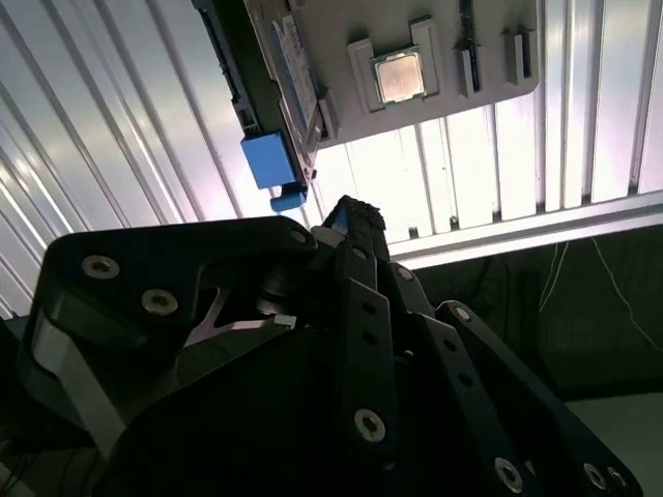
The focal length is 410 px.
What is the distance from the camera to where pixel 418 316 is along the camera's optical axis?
0.339 feet

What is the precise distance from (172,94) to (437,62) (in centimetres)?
21.8

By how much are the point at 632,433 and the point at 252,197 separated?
1.849 m

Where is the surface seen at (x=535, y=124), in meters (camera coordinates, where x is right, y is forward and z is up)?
(0.174, 0.346, 0.103)

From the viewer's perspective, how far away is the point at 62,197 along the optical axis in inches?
15.92

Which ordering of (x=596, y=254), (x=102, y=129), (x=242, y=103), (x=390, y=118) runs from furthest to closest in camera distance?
(x=596, y=254) > (x=102, y=129) > (x=390, y=118) > (x=242, y=103)

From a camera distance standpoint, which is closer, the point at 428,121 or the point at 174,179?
the point at 428,121

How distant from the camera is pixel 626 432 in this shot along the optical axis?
1.558 meters

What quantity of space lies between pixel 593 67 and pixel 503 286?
3.995 ft

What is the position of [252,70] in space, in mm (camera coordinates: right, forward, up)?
(-35, 187, 80)

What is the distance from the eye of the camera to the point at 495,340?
0.112m

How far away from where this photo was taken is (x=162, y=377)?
0.236 feet

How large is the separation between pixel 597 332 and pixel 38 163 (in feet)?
5.779

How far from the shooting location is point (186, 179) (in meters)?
0.388

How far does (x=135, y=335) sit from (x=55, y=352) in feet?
0.061

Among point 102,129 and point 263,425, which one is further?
point 102,129

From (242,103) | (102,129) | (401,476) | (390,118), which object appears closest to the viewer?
(401,476)

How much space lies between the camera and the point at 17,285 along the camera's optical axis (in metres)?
0.469

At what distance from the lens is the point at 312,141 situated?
0.248 meters

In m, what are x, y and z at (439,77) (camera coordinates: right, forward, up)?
(0.084, 0.312, 0.129)

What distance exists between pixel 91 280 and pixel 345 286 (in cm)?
5.3

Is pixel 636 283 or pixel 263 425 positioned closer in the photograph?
pixel 263 425

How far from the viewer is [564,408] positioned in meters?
0.092
